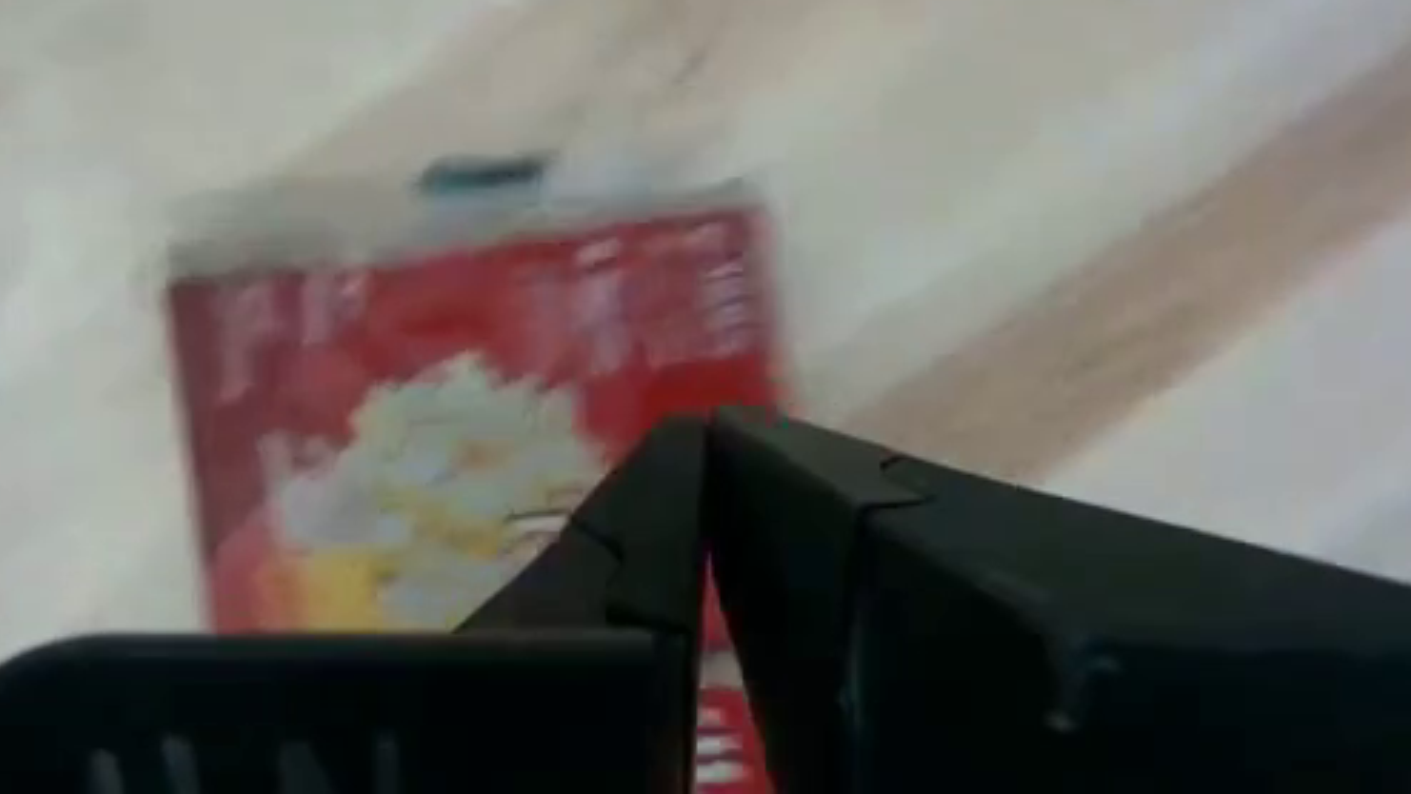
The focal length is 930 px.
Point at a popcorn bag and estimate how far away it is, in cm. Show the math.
Location: (429, 369)
Edges: (189, 434), (774, 354)
Size in pixels = sqrt((774 - 189)**2 + (434 - 354)**2) = 590 px
True size ~ 10.2 cm
Depth = focal length * true size / size in pixels = 930 * 10.2 / 590 = 16.1 cm
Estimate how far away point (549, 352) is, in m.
0.162
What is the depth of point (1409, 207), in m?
0.176
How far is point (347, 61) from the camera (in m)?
0.167
